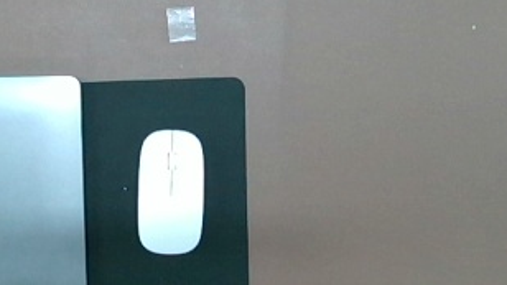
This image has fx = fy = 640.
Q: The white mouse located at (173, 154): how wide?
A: Best guess: 5.8 centimeters.
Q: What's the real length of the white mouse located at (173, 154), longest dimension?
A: close to 11.3 centimeters
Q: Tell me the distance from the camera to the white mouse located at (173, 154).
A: Around 57.8 centimeters.
